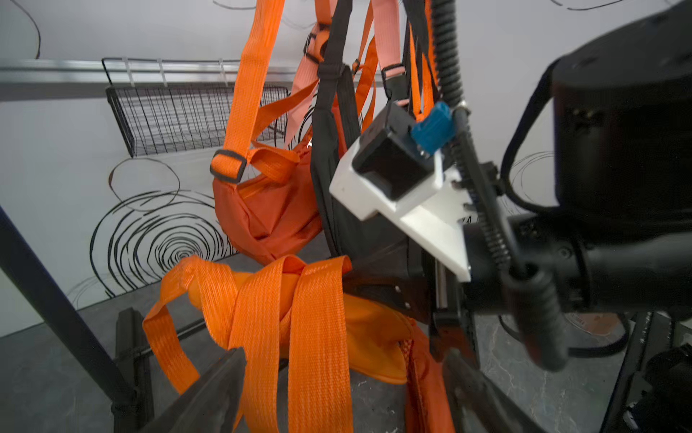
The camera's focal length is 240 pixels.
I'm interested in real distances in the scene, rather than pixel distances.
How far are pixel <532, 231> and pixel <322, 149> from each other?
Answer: The distance is about 8.7 inches.
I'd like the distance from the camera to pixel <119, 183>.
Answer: About 20.2 inches from the camera.
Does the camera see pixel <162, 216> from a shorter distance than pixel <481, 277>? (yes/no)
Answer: no
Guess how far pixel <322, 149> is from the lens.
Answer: It's about 11.4 inches away.
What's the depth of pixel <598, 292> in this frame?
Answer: About 4.5 inches.
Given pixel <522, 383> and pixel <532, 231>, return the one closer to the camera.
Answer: Pixel <532, 231>, I think.
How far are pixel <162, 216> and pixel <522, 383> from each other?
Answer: Looks like 31.4 inches.
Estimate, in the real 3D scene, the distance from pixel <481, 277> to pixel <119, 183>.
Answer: Around 26.7 inches, point to point.
